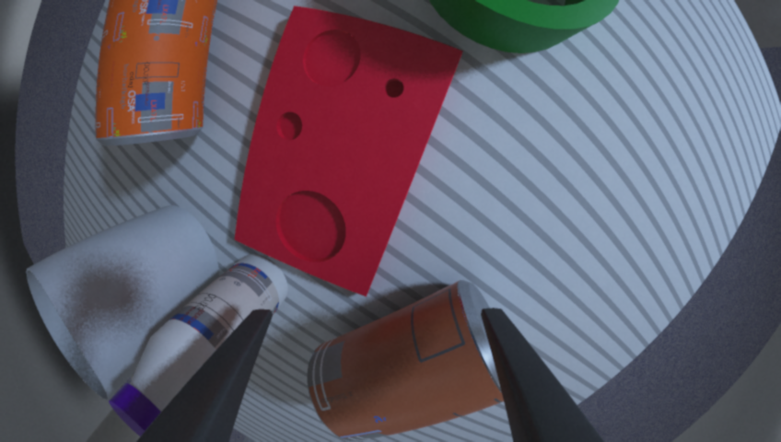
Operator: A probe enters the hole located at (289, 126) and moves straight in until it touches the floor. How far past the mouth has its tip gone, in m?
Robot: 0.005 meters
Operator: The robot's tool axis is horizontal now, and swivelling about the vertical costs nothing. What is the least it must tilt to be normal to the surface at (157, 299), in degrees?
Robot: 2 deg
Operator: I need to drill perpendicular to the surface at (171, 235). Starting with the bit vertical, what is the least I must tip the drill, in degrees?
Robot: 87 deg
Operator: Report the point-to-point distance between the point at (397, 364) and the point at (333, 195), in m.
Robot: 0.094 meters
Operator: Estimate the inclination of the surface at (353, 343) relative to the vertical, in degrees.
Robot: 4 deg
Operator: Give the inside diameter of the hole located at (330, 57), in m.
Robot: 0.032 meters
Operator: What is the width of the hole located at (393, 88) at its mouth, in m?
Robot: 0.010 meters
